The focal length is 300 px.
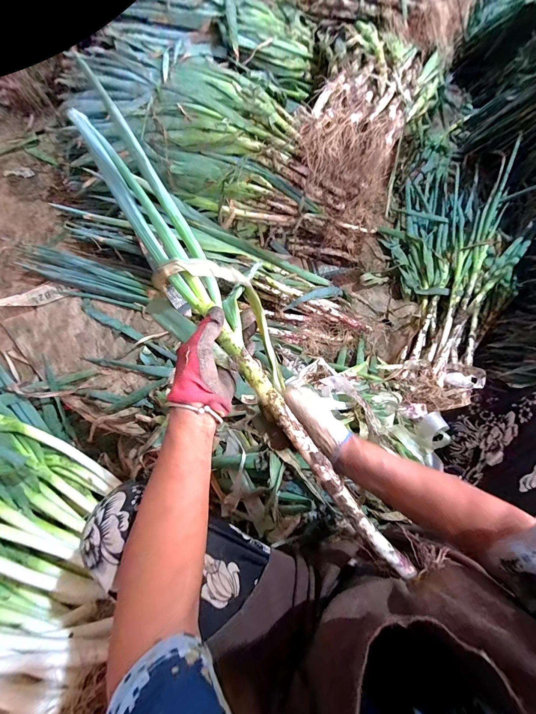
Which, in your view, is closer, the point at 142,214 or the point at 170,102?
the point at 142,214

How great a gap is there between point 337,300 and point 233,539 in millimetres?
720

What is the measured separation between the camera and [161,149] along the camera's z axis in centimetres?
80.6

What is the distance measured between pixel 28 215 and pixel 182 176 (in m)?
0.673

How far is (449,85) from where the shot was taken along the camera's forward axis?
150.5cm

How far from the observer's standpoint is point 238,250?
0.894m

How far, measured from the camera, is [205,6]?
2.685 feet

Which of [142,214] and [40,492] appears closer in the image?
[142,214]

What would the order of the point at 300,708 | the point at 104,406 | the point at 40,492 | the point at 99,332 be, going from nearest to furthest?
the point at 300,708 < the point at 40,492 < the point at 104,406 < the point at 99,332

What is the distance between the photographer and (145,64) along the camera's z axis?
31.61 inches

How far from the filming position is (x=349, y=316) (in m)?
0.883

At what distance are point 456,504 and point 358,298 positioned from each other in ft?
2.446

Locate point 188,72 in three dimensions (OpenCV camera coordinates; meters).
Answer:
(-0.212, -0.764, 0.794)

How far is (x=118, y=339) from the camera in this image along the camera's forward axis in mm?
887

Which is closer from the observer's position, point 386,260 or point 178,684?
point 178,684

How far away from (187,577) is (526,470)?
45.9 centimetres

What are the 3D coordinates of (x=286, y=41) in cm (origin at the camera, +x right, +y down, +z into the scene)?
(5.3, -90.2, 84.7)

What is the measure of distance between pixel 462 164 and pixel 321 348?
1.090m

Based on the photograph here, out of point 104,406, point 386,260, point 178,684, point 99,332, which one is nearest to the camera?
point 178,684

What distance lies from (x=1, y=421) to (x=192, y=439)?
0.666 m

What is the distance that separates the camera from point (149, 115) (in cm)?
80.2

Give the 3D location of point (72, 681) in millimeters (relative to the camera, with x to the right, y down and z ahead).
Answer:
(-281, 467, 425)

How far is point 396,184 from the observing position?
1171 millimetres
